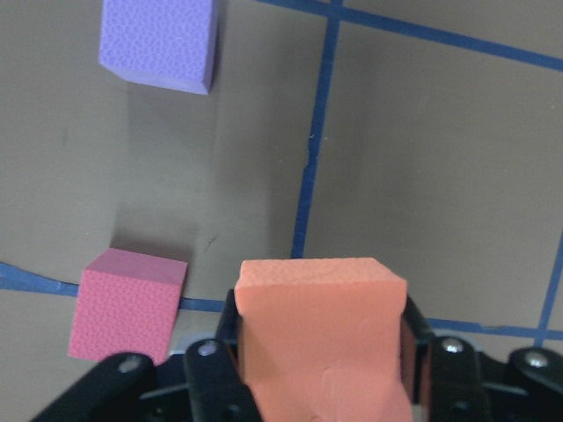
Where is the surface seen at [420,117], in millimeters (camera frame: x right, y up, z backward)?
(105, 73, -327)

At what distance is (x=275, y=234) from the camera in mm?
325

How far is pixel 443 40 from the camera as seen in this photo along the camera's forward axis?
31.9cm

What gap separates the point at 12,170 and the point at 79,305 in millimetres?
117

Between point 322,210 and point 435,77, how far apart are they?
0.137 metres

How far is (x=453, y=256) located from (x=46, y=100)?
337 mm

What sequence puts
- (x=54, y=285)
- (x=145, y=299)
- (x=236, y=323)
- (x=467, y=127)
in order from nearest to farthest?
(x=236, y=323)
(x=145, y=299)
(x=54, y=285)
(x=467, y=127)

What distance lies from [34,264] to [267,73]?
22.2 cm

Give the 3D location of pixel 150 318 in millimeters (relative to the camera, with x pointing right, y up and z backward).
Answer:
(-87, -68, -258)

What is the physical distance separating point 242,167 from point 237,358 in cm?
20.5

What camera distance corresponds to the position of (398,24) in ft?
1.023

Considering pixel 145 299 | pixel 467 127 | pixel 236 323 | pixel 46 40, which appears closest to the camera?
pixel 236 323

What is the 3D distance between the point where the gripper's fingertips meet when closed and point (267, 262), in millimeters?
27

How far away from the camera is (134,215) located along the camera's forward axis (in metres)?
0.307

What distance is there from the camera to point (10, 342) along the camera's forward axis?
1.011 feet

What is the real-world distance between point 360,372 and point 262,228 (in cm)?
19.6

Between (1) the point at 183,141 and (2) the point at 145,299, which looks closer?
(2) the point at 145,299

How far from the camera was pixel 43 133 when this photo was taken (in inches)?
11.40

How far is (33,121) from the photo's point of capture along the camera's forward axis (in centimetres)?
28.8

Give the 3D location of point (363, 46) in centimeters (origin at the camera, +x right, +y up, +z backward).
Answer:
(5.7, 12.4, -31.2)

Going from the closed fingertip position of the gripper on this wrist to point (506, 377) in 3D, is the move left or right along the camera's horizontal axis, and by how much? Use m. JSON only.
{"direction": "right", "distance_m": 0.044}

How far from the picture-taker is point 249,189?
316 millimetres

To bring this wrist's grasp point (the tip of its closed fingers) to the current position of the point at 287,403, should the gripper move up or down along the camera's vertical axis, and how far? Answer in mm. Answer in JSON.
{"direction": "down", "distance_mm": 25}

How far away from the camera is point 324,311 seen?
0.434ft

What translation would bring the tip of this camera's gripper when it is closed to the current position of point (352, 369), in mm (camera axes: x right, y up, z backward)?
(9, -14, 24)

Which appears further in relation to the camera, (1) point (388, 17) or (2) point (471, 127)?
(2) point (471, 127)

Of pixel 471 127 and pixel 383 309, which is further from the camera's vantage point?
pixel 471 127
